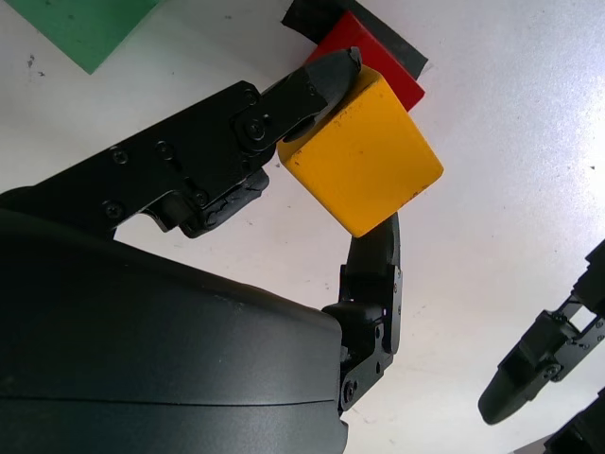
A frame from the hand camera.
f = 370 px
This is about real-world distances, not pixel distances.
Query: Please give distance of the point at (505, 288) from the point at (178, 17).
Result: In the real scene, the point at (505, 288) and the point at (178, 17) are separated by 36.1 cm, point to point.
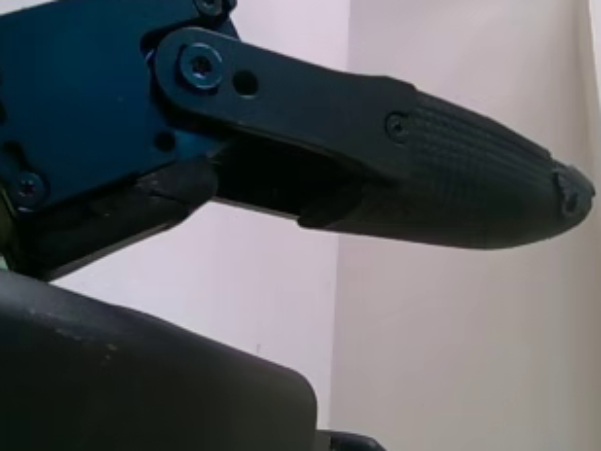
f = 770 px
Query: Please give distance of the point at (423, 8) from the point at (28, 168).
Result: In the real scene, the point at (423, 8) and the point at (28, 168) are separated by 79.3 cm, point to point.
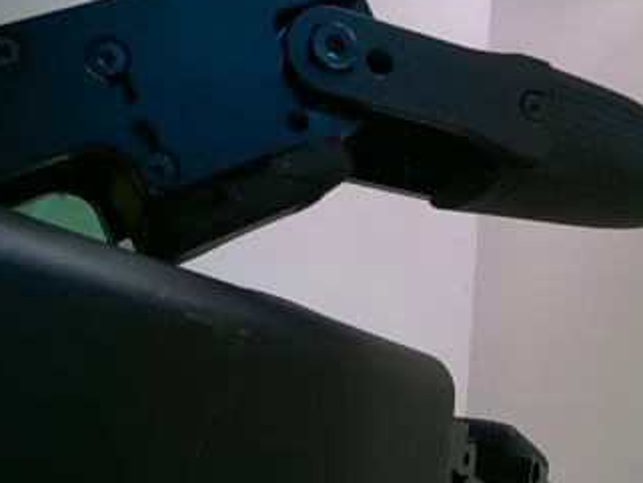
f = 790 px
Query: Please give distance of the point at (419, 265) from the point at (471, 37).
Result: In the real scene, the point at (419, 265) and the point at (471, 37) are separated by 26.6 cm, point to point.
